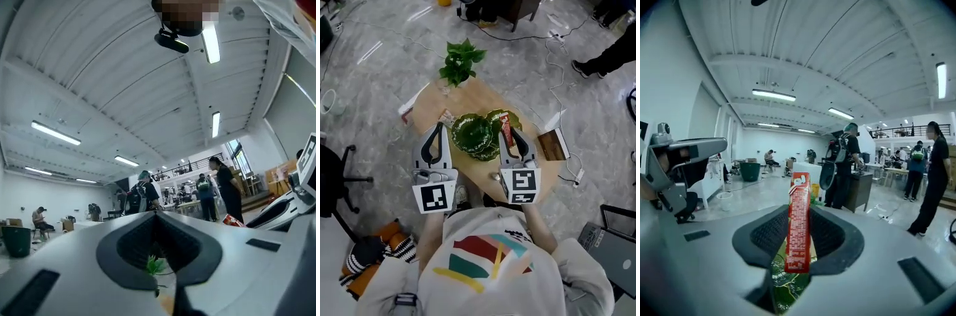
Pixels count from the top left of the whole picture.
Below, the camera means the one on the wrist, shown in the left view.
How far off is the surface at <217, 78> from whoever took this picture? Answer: 1627 mm
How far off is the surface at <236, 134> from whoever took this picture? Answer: 3700 mm
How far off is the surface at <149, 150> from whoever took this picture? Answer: 3671 mm
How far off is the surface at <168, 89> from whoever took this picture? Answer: 1783 mm
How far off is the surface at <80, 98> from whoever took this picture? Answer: 1445 mm
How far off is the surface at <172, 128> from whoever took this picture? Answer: 2942 mm
